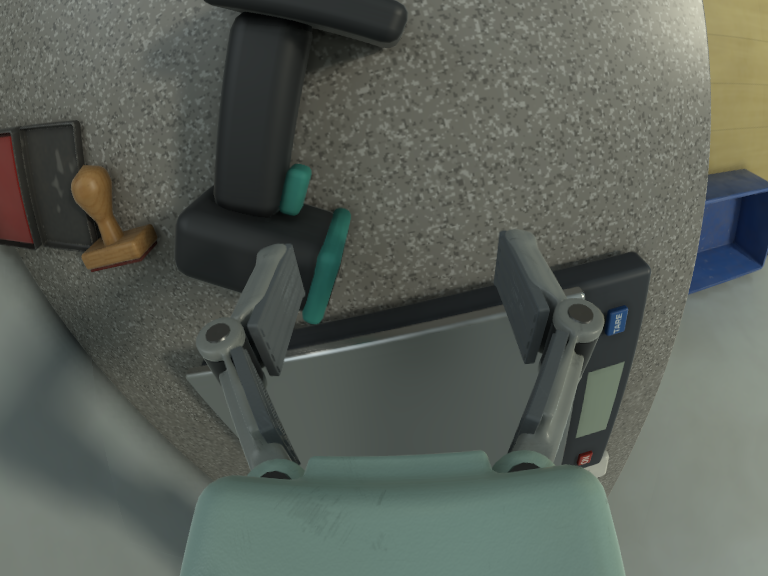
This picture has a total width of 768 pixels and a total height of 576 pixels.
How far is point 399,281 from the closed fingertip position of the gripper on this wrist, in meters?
0.132

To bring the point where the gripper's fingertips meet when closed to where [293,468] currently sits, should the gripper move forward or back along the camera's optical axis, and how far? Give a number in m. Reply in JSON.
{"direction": "back", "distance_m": 0.069}

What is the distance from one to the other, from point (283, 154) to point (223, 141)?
3.2 centimetres

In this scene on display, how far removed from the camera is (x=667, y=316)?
0.953 feet

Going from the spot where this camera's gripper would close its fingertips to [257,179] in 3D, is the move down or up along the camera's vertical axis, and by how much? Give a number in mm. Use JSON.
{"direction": "up", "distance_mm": 49}

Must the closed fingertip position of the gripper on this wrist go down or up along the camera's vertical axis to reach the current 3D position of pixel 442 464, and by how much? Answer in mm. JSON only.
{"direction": "down", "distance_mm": 35}

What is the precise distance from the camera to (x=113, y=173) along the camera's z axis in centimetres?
21.4

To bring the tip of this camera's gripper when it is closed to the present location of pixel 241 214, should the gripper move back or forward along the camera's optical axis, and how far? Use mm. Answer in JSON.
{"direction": "forward", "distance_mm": 51}

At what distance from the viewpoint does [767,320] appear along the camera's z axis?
0.918m

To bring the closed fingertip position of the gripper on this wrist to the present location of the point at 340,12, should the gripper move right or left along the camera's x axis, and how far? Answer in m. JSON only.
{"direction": "left", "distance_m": 0.022}

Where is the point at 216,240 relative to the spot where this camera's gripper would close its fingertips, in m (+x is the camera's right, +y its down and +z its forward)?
(-0.090, -0.019, 0.041)

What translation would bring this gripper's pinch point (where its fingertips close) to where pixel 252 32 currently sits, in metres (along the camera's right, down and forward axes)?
(-0.064, -0.110, -0.002)

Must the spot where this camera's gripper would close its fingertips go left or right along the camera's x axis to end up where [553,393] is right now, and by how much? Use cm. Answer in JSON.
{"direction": "right", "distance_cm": 3.3}

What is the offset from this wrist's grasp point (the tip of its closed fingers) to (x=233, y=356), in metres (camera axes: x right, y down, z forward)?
(-0.045, 0.023, -0.042)

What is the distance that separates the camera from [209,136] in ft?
0.675

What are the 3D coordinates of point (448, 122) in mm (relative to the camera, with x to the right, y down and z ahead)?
(38, -97, 204)

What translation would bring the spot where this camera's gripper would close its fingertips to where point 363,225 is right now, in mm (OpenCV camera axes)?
(-18, -36, 107)

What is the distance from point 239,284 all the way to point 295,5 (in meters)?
0.139

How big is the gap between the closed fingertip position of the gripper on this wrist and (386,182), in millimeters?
108

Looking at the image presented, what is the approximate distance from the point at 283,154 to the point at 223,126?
34 millimetres
